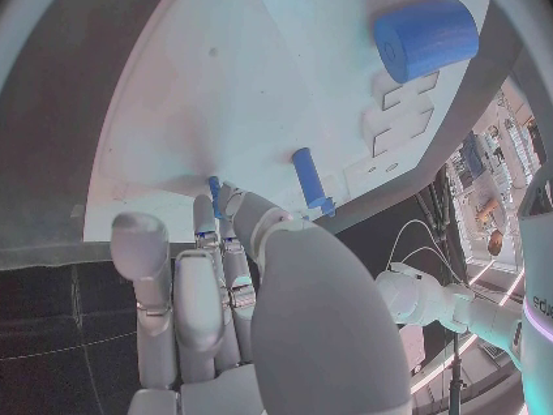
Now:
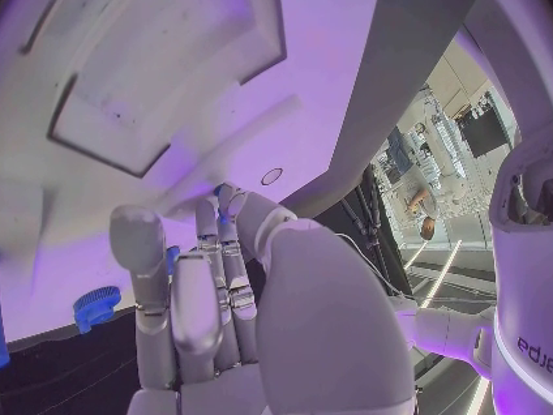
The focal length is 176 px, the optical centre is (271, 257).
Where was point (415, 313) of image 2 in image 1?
[471, 300]
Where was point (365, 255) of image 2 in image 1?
[433, 247]
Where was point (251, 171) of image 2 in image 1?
[386, 162]
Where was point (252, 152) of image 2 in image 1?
[391, 153]
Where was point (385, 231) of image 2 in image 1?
[453, 234]
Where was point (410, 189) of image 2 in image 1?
[481, 197]
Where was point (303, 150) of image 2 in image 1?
[408, 154]
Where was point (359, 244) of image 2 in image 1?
[428, 236]
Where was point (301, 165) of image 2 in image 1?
[404, 162]
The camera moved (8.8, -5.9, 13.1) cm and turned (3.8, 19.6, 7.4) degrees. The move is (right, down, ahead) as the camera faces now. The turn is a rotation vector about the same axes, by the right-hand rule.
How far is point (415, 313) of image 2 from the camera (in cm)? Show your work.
Match in image 1: (471, 300)
Lens distortion: too large to triangulate
Estimated depth ≈ 35.3 cm
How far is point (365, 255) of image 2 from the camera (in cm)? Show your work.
Match in image 1: (433, 247)
Lens distortion: too large to triangulate
Estimated depth ≈ 64.4 cm
